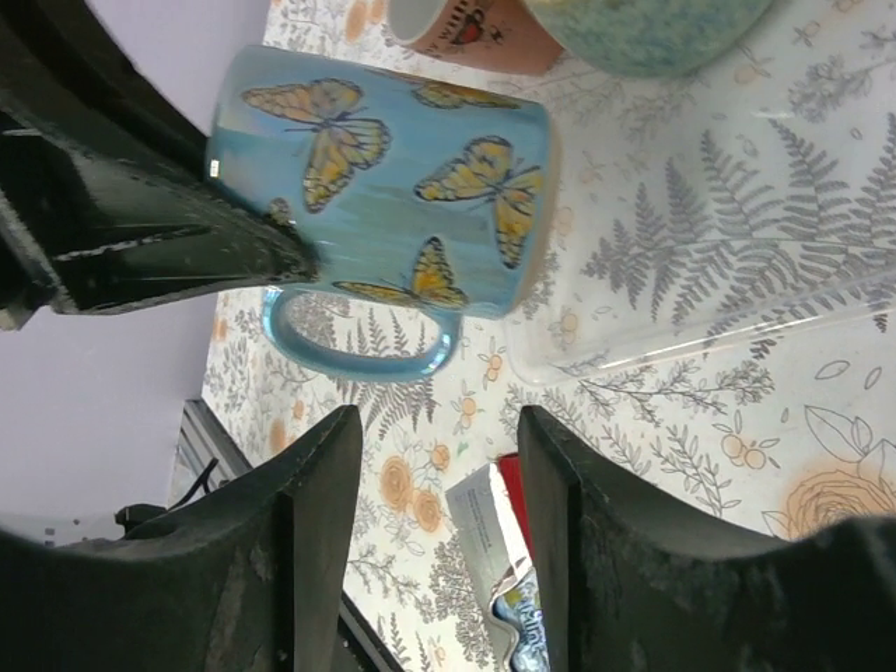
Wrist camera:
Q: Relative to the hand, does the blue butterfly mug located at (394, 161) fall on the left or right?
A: left
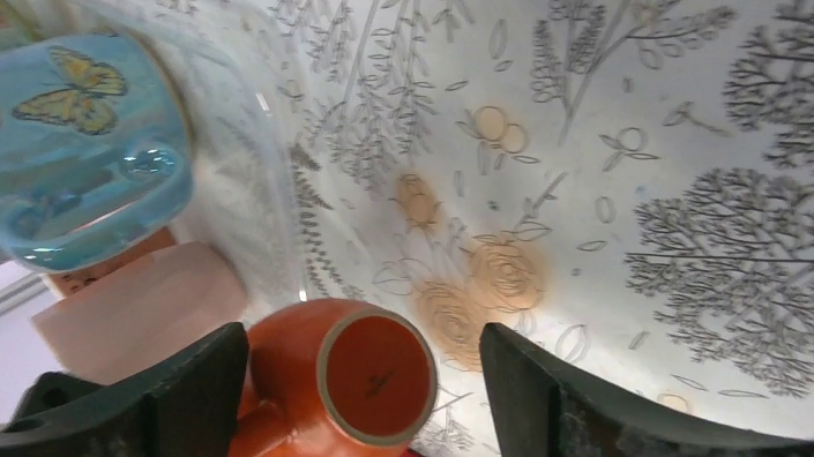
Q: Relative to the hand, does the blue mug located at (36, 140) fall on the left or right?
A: left
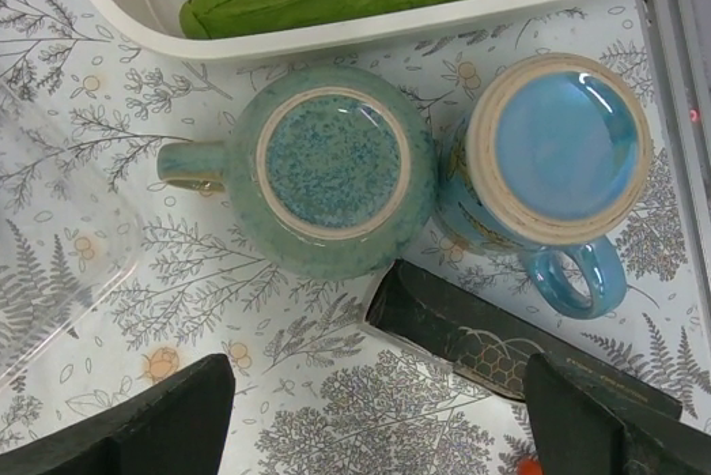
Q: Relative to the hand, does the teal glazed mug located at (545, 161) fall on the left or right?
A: right
